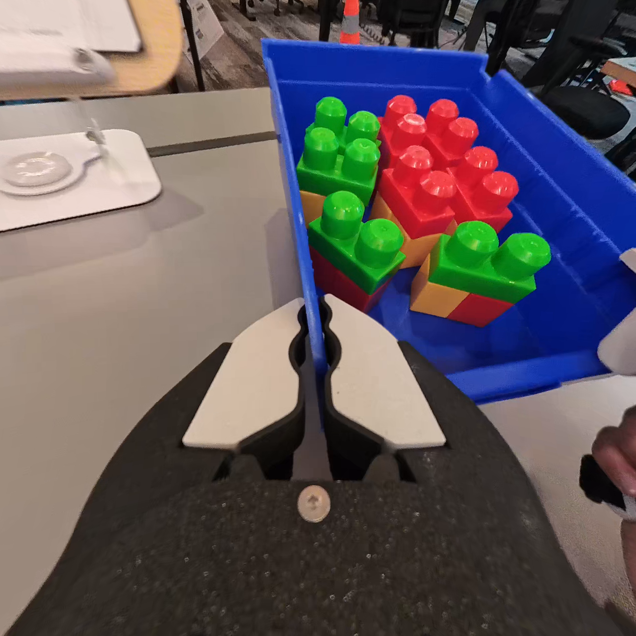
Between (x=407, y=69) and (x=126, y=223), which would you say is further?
(x=126, y=223)

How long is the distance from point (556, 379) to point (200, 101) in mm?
596

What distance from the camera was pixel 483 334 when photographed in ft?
0.70

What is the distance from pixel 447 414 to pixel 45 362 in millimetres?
278

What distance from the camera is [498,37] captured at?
2469 millimetres

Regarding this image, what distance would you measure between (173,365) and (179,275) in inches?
3.71

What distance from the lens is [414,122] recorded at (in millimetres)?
215

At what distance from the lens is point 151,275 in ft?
0.85

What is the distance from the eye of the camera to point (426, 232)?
20.3cm

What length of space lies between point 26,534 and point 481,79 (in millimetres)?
481

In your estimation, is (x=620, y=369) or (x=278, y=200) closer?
(x=620, y=369)

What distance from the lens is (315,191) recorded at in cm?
21.6

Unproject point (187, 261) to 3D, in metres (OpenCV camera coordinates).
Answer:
(-0.133, -0.057, 0.271)

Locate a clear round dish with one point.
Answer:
(69, 172)

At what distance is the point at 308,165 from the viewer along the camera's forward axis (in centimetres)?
20.5

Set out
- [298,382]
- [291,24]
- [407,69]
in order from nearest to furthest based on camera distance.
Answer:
1. [298,382]
2. [407,69]
3. [291,24]

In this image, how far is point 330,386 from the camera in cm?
7.8

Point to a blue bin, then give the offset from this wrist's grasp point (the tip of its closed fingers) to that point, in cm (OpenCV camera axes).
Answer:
(567, 220), offset (17.7, -5.9, 4.5)

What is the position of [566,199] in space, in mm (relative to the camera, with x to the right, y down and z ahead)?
(175, -83, 187)
